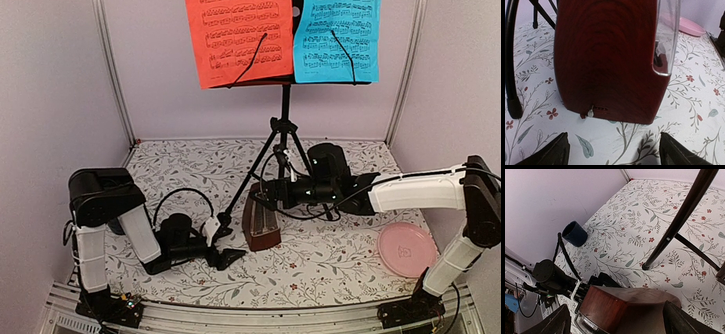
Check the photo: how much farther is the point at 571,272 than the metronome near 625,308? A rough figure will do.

37 cm

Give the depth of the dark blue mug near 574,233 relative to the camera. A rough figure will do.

45 cm

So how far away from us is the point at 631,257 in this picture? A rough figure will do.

33 cm

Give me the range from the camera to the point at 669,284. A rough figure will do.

24 cm

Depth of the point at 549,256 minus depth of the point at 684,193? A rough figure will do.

28 cm

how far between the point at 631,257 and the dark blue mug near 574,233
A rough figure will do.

25 cm

